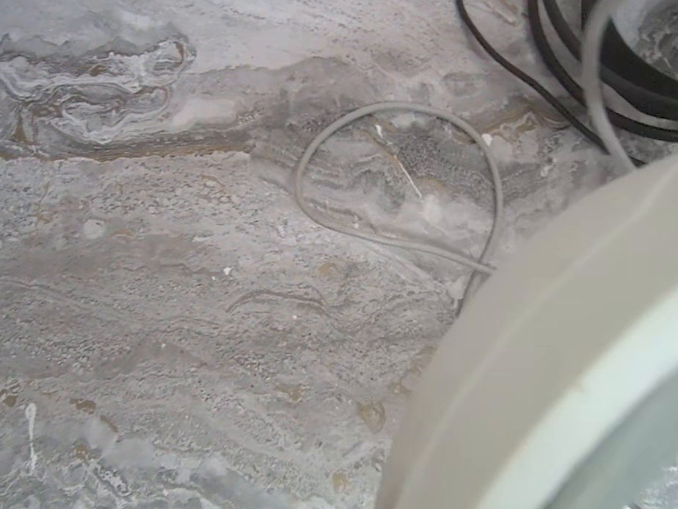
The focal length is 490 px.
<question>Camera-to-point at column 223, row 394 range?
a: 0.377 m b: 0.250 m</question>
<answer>b</answer>
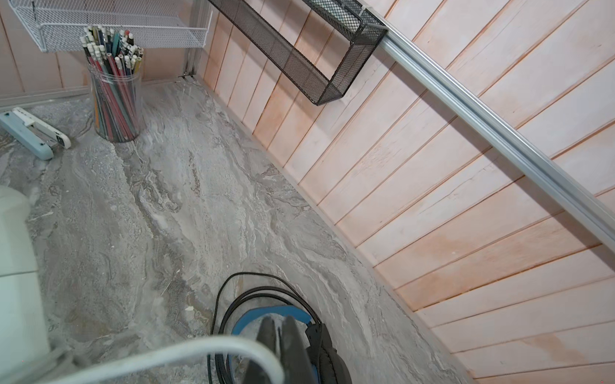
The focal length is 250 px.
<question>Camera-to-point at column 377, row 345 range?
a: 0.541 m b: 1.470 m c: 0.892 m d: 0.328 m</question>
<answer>a</answer>
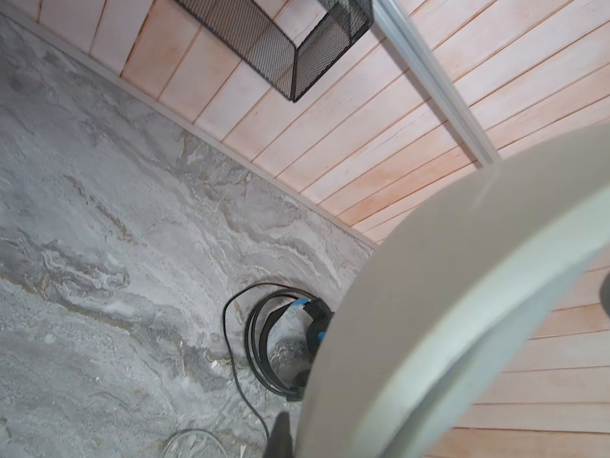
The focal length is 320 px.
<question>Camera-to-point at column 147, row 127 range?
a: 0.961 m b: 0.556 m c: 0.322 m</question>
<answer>b</answer>
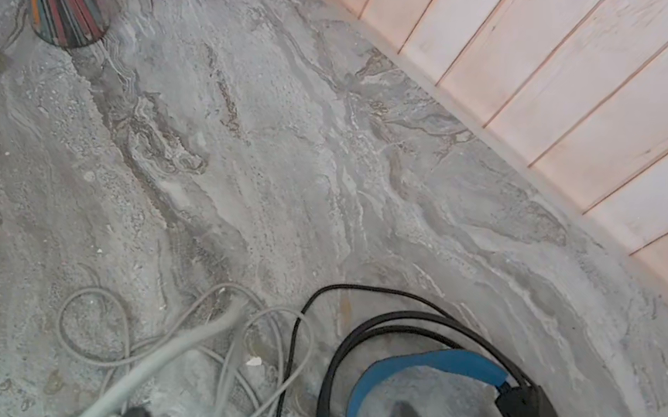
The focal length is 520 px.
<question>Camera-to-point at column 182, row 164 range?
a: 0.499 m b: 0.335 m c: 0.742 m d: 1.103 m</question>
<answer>a</answer>
